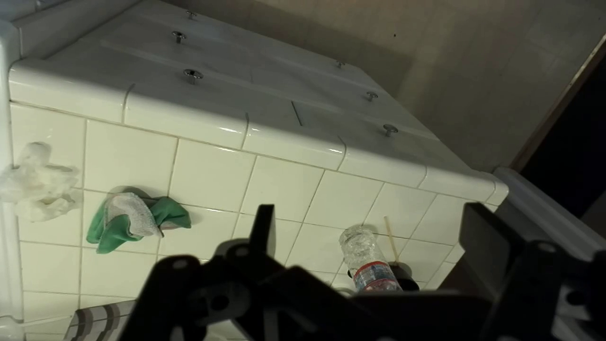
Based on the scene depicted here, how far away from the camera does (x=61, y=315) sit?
0.59 m

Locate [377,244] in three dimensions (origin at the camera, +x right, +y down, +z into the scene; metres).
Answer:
(0.123, 0.123, 0.597)

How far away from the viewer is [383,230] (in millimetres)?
589

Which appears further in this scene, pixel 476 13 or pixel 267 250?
pixel 476 13

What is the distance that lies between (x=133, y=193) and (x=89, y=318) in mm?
264

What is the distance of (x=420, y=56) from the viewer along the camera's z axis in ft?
4.32

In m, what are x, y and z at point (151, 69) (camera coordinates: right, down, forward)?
(-0.228, -0.153, 0.514)

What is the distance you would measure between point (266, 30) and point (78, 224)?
2.952 feet

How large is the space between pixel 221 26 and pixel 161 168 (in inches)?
24.53

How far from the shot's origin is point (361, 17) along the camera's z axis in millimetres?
1208

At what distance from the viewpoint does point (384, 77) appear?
4.383 feet

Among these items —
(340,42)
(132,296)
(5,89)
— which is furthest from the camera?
(340,42)

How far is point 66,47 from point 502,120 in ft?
5.22

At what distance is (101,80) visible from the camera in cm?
42.4

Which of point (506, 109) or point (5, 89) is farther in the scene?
point (506, 109)

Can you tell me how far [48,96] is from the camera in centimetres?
39.8

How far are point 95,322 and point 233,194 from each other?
13.00 inches

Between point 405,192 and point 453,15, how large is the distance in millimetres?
998

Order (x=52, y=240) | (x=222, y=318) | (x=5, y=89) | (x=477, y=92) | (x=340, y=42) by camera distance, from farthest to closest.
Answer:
(x=477, y=92) > (x=340, y=42) > (x=52, y=240) > (x=5, y=89) > (x=222, y=318)

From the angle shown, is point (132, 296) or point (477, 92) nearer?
point (132, 296)

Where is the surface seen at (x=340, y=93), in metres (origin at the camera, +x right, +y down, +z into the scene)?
(0.076, -0.176, 0.765)

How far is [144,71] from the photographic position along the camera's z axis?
498mm

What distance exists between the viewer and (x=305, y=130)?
0.50 metres
